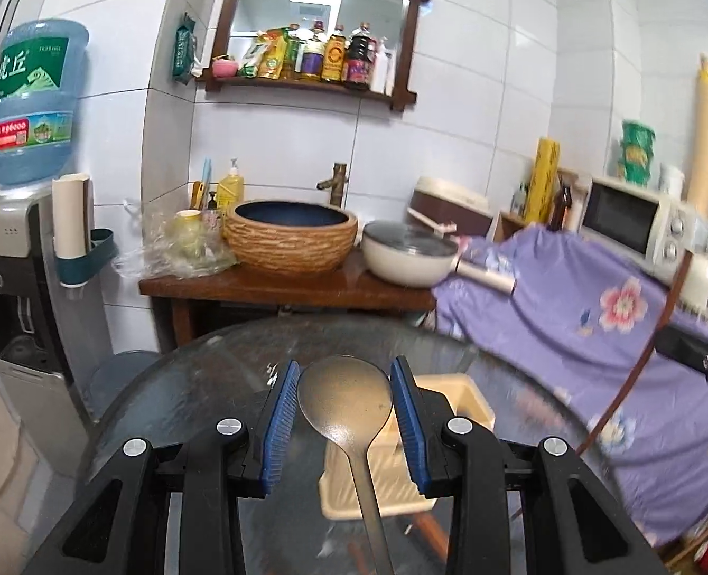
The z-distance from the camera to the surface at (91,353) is 681 millimetres.
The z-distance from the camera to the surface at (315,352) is 579 millimetres.
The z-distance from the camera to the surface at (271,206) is 1025 millimetres.
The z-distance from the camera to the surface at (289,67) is 875 millimetres.
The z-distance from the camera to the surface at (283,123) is 1017 millimetres.
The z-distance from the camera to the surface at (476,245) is 992 millimetres.
